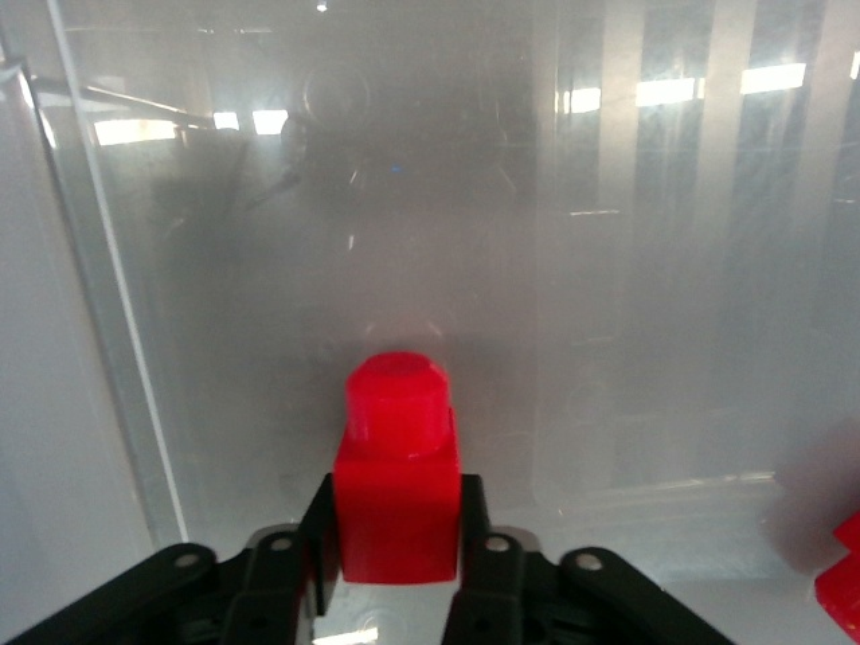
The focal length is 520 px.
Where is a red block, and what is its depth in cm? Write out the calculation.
Position in the image: (398, 456)
Endpoints: (397, 352), (397, 583)
Apparent size = 583 − 352 = 231 px
Actual size ≈ 6.0 cm
Depth = focal length × actual size / apparent size = 520 × 6.0 / 231 = 13.5 cm
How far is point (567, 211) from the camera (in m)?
0.141
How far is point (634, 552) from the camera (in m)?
0.183
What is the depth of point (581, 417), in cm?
16.3
